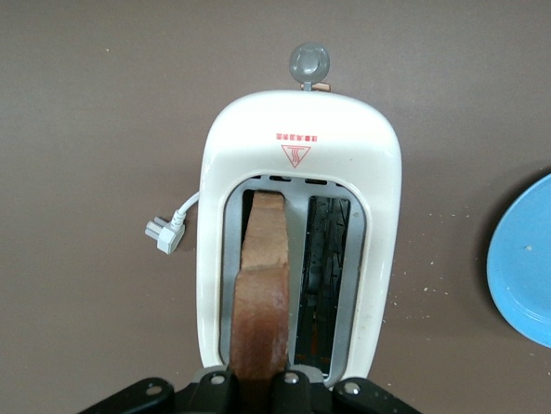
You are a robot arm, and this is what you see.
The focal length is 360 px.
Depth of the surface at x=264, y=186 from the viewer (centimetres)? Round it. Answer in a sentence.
Its depth is about 22 centimetres.
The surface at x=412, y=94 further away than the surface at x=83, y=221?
nope
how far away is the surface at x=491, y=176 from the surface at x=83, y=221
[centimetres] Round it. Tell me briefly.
Just about 45 centimetres.
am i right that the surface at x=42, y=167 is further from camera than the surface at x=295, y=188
yep
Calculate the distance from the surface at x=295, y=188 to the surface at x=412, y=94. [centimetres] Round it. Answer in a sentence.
They're about 20 centimetres apart.
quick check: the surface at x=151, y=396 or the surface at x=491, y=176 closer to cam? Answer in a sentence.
The surface at x=151, y=396 is closest.
